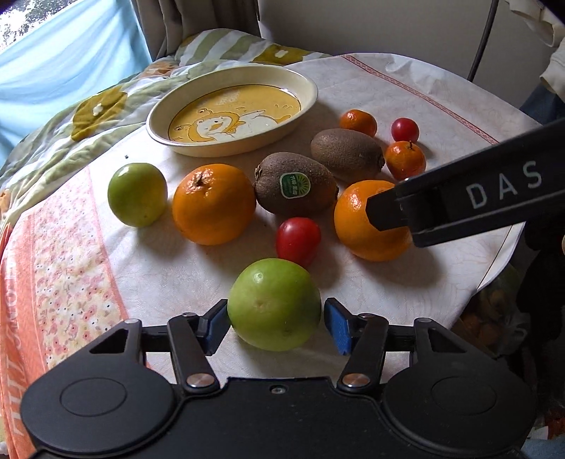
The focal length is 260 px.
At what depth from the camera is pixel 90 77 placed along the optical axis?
35.88 inches

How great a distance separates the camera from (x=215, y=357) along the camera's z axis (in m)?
0.155

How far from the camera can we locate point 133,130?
632 mm

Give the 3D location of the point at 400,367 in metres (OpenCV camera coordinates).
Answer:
(0.075, 0.075, 0.137)

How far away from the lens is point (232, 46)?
0.845 meters

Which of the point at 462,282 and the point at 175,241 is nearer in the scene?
the point at 462,282

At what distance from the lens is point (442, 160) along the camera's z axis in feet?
0.770

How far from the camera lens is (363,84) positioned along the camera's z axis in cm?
32.9

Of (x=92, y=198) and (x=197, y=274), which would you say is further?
(x=92, y=198)

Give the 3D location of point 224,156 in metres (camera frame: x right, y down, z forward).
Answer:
(-0.054, -0.089, 0.252)

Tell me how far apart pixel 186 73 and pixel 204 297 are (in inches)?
34.30

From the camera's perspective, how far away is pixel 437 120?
278mm

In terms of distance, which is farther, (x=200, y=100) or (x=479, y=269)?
(x=200, y=100)

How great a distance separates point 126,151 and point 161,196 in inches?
5.92

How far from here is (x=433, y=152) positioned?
0.795 ft

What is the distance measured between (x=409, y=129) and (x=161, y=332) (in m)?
0.275

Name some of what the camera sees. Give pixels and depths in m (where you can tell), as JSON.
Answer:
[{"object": "empty cream oval dish", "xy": [311, 85], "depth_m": 0.263}, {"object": "big green fruit", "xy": [274, 304], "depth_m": 0.117}, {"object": "dark cable", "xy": [485, 39]}, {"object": "flowered quilt", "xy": [88, 117], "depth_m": 0.677}]

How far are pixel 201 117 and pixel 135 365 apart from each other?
0.306m
